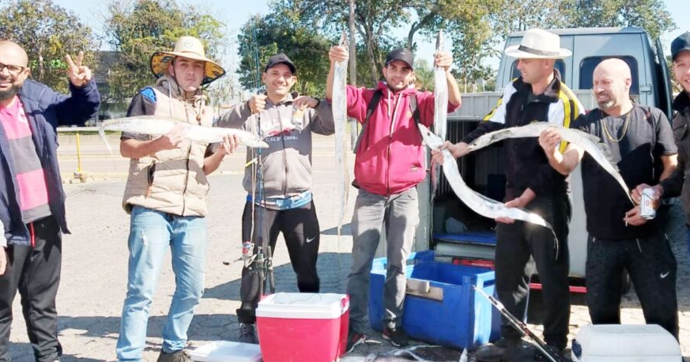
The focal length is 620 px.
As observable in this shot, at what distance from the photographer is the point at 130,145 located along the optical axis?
13.1 feet

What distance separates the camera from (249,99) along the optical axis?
15.4ft

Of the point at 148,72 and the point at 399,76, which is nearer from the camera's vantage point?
the point at 399,76

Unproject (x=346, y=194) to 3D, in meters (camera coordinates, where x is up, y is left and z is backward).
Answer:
(-0.09, -0.01, -4.46)

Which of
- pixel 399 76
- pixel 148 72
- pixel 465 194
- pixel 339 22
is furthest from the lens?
pixel 148 72

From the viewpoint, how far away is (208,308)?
6.02 meters

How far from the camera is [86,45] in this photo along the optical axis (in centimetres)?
3607

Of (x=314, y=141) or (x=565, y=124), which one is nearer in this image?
(x=565, y=124)

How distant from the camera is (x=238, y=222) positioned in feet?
34.6

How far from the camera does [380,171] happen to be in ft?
15.0

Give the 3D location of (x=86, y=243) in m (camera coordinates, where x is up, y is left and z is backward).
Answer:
(-0.88, 3.63, -9.15)

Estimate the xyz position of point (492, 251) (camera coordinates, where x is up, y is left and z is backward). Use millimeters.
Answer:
(-617, -1291, -5369)

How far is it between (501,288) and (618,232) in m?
0.95

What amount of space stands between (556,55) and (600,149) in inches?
32.4

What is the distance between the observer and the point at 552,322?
4.10m

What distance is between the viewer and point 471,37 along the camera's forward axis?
29.9 meters

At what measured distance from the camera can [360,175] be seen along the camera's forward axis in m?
4.64

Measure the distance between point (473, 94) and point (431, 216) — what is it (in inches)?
46.4

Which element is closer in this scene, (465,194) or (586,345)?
(586,345)

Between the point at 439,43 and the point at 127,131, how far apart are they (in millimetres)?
2026

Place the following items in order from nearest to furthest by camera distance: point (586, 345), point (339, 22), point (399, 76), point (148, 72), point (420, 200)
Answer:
point (586, 345) < point (399, 76) < point (420, 200) < point (339, 22) < point (148, 72)

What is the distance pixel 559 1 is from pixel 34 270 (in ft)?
122

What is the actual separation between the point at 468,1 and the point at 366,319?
1041 inches
